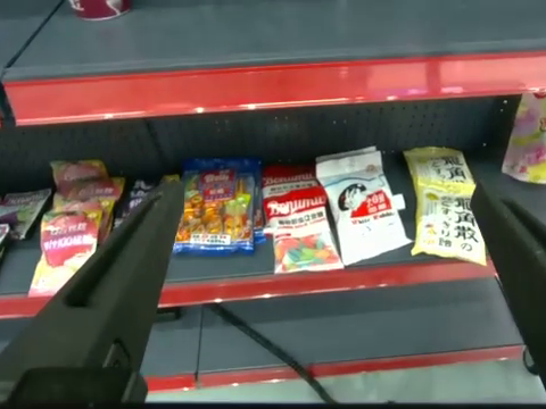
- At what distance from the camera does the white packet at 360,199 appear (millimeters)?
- Maybe 718 millimeters.
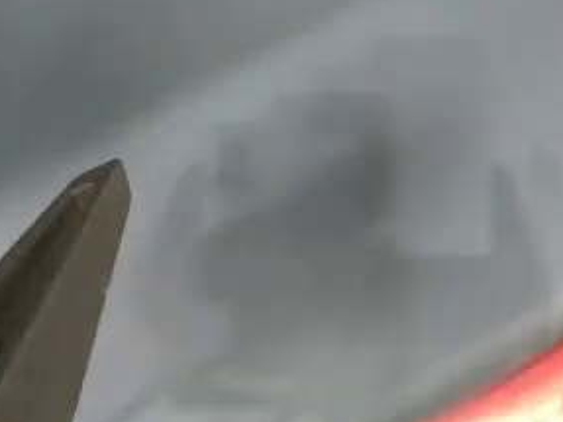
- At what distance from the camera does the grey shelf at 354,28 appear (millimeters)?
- Maybe 239 millimeters.
